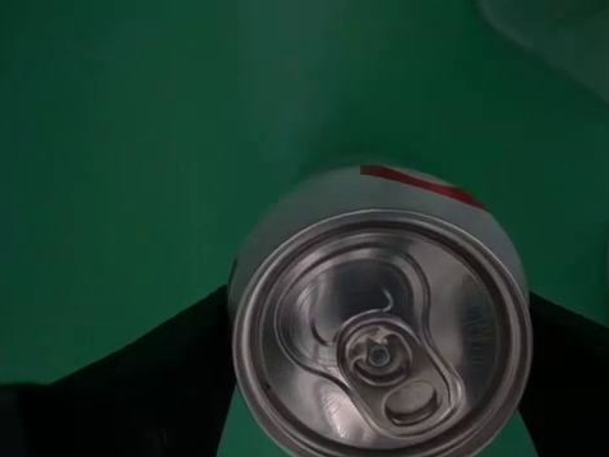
Query: Quick one: the point at (92, 281) or the point at (490, 377), which is farther out from the camera?
Result: The point at (92, 281).
Query: The point at (402, 373) or the point at (324, 75): which one is nearer the camera?
Result: The point at (402, 373).
Query: Between the point at (458, 425) and the point at (123, 130), which is at greater depth?
Result: The point at (123, 130).
Query: If you stretched a string from the point at (123, 130) straight to the point at (324, 75), how long would it be (millimetres)?
Result: Around 111 mm.
Query: how far away is the point at (490, 377) from the point at (92, 281)
(Unit: millimetres)
Result: Around 228 mm.
Query: Guess how far the point at (504, 155) is from the lens. (Unit: millimetres)
Result: Around 209 mm.
